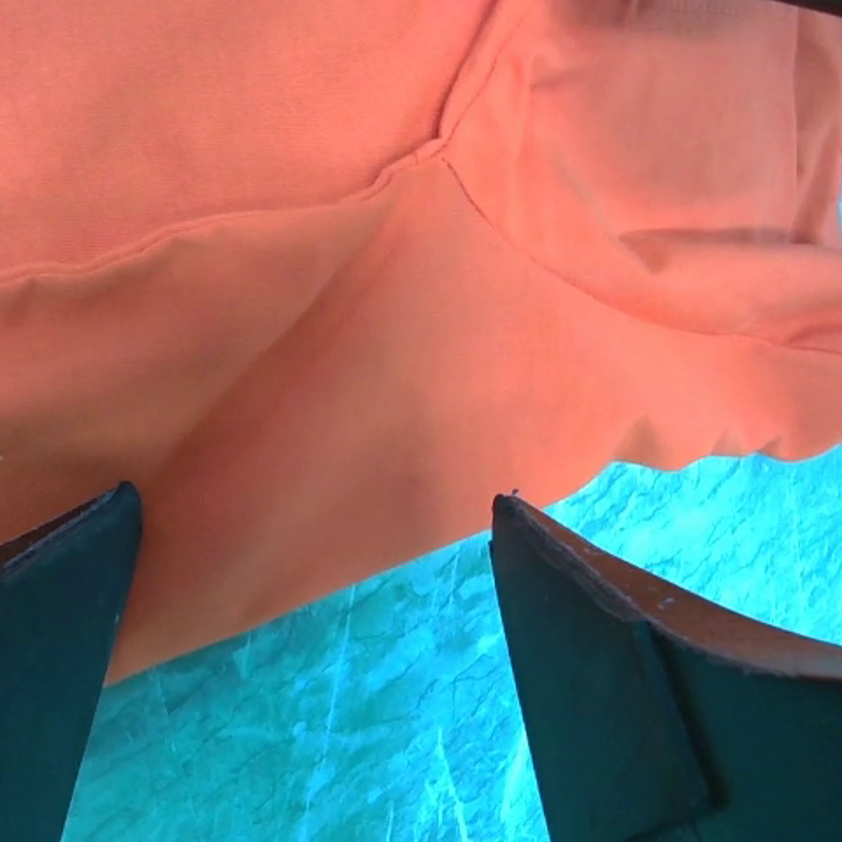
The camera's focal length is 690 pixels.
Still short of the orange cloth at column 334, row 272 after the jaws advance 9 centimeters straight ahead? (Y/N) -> N
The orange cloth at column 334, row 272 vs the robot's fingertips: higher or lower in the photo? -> higher
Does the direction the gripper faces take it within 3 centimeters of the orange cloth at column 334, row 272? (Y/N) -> Y
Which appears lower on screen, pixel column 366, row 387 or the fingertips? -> the fingertips
